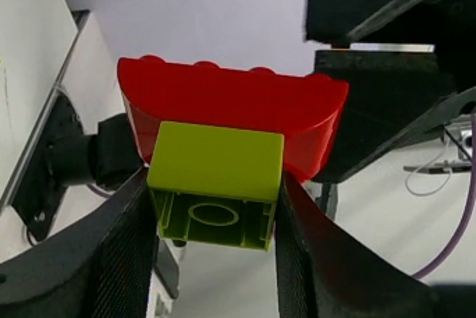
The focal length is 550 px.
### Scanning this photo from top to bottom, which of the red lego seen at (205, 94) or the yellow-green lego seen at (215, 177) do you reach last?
the yellow-green lego

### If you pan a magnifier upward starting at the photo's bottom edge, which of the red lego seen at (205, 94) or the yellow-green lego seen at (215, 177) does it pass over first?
the yellow-green lego

